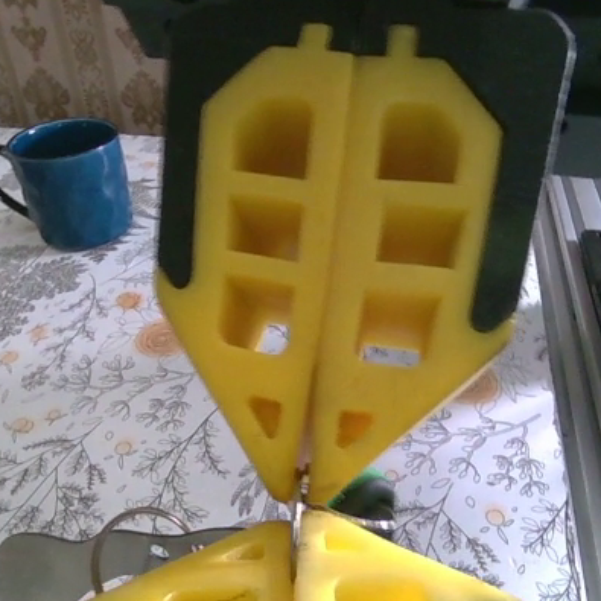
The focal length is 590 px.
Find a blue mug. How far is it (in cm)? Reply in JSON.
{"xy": [67, 162], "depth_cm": 44.5}
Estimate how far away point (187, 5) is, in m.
0.098
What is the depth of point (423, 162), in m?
0.084
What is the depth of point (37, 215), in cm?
48.5
